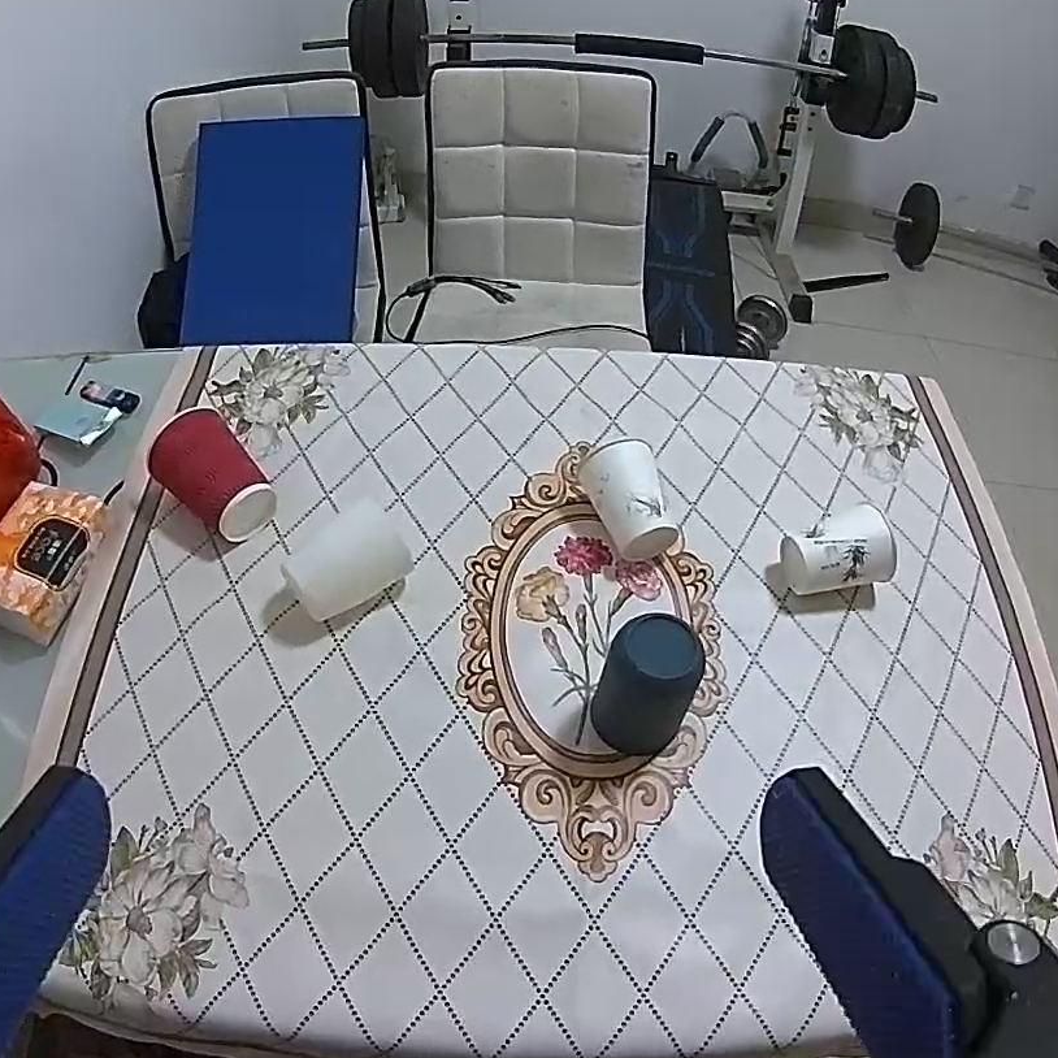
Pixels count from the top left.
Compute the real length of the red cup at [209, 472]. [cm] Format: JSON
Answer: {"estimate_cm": 13.1}
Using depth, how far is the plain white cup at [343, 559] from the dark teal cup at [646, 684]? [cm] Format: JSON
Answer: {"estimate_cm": 26.1}
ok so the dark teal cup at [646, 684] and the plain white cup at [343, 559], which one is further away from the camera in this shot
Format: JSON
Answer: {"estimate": "plain white cup"}
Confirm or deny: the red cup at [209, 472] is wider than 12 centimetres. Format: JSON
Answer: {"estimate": false}
